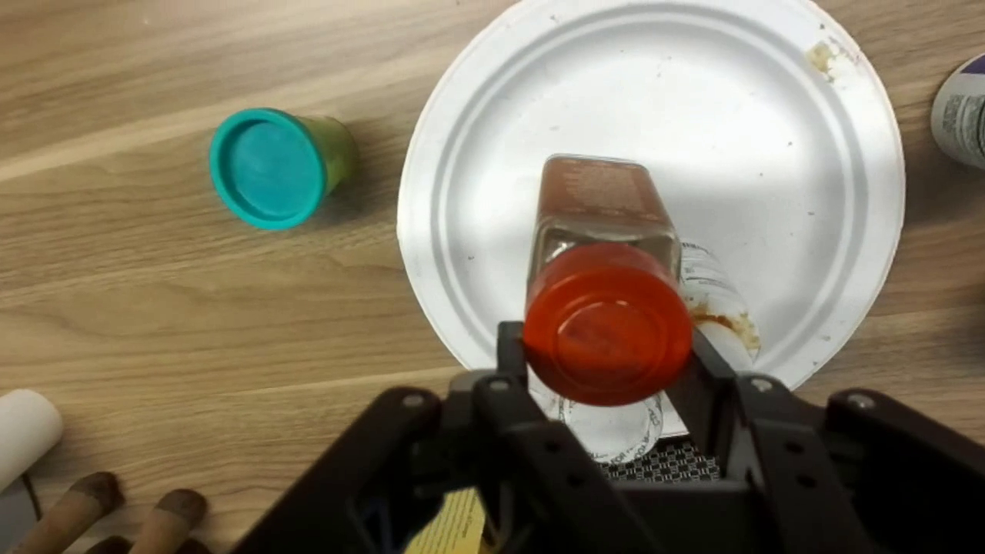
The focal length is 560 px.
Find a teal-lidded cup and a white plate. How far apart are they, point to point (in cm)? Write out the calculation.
Teal-lidded cup: pixel (282, 155), depth ~ 23.8 cm
White plate: pixel (723, 91), depth ~ 24.4 cm
Difference across the image ~ 19.1 cm
Depth difference = 24.4 - 23.8 = 0.6 cm
Total distance = sqrt(difference across the image**2 + depth difference**2) = sqrt(19.1**2 + 0.6**2) = 19.1 cm
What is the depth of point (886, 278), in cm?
26.2
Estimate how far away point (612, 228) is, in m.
0.162
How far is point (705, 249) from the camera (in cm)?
26.5
